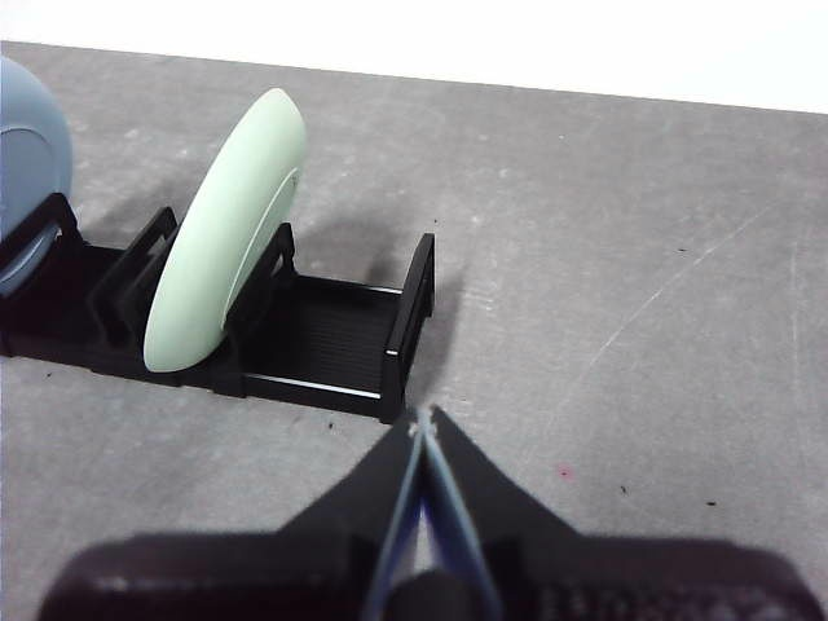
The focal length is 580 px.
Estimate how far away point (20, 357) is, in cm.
44.6
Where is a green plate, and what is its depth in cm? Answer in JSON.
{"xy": [227, 246], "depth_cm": 30.7}
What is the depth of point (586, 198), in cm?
58.8
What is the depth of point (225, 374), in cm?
40.9
